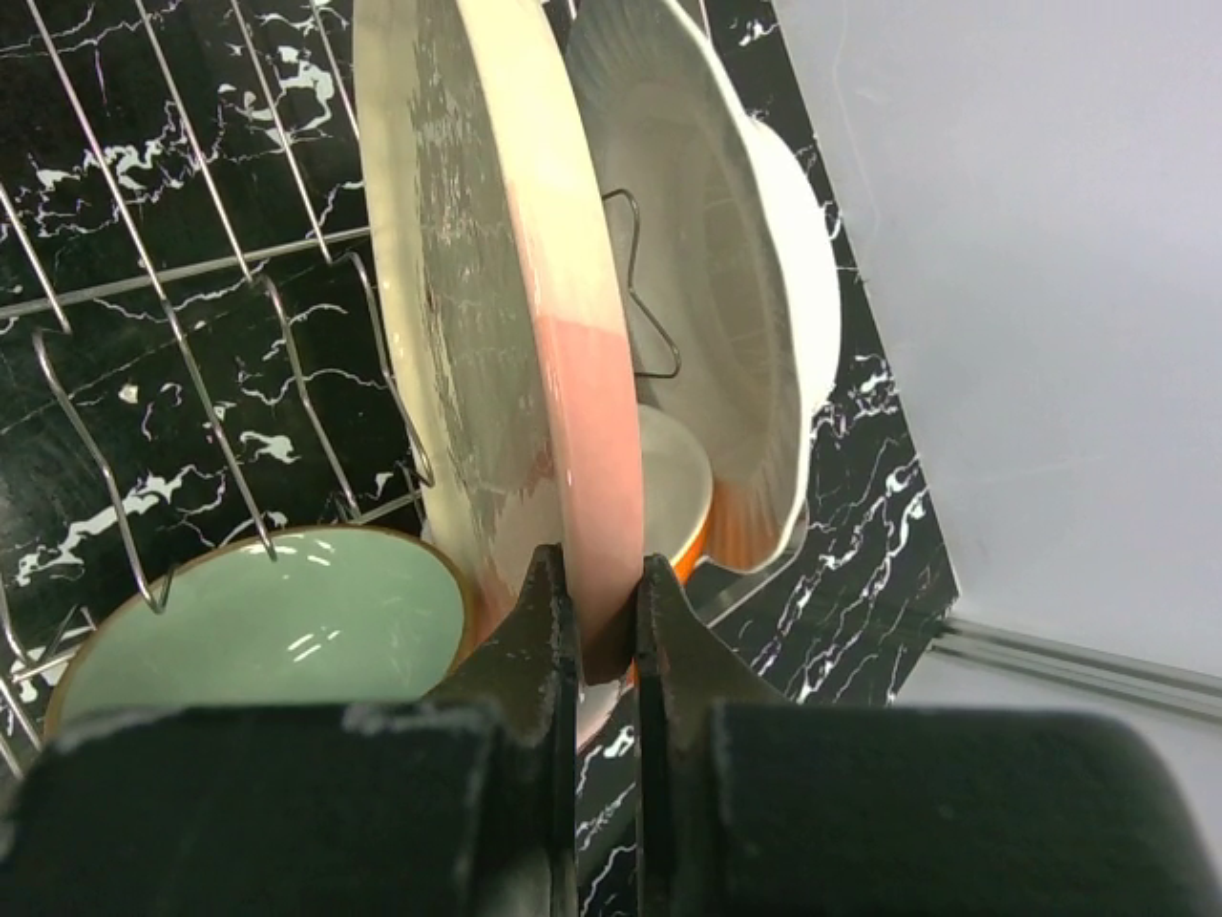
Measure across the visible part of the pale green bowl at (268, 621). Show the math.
Actual size ≈ 11.9 cm
Edges: (82, 643), (463, 601)
Size in the image = √((463 − 82)² + (643 − 601)²) = 383 px
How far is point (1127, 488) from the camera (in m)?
0.52
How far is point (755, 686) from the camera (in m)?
0.08
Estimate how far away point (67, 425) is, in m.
0.26
